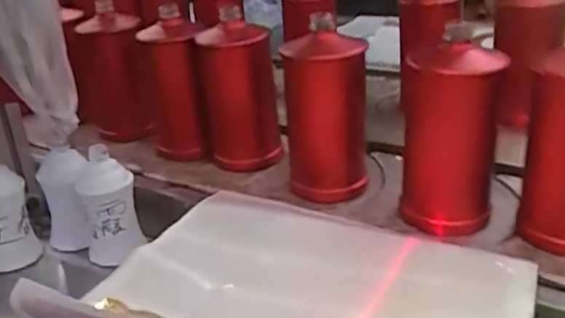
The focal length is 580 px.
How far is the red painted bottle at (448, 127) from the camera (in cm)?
53.6
